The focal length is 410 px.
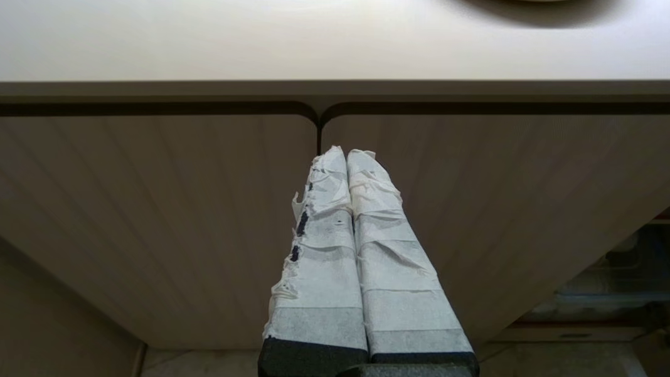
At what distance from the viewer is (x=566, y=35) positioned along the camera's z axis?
1.199 ft

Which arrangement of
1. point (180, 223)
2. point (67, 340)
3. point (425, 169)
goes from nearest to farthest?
point (425, 169), point (180, 223), point (67, 340)

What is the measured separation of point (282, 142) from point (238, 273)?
12.71 inches

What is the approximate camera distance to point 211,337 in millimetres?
946

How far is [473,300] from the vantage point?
75.4 centimetres

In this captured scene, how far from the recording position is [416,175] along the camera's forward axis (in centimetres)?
42.3

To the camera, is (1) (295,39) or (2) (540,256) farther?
(2) (540,256)

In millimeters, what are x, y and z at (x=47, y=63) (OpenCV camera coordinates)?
(-240, -105, 326)

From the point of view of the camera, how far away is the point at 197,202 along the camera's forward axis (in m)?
0.453

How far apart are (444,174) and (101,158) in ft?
1.121

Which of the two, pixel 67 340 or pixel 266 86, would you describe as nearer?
pixel 266 86

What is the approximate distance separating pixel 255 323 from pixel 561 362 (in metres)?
0.838

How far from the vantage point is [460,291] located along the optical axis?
27.91 inches

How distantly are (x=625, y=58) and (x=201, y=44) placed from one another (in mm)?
356

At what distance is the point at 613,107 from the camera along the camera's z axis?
362 mm

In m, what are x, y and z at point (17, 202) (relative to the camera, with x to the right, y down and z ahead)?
(-0.366, 0.016, 0.448)

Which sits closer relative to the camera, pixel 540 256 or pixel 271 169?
pixel 271 169

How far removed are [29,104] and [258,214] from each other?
24.7 centimetres

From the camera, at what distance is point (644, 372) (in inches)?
42.59

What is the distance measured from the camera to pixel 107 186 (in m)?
0.423

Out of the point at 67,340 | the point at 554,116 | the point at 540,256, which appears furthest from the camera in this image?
the point at 67,340

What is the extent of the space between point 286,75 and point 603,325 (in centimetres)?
112.5

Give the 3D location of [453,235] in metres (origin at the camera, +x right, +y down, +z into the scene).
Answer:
(0.154, 0.061, 0.539)
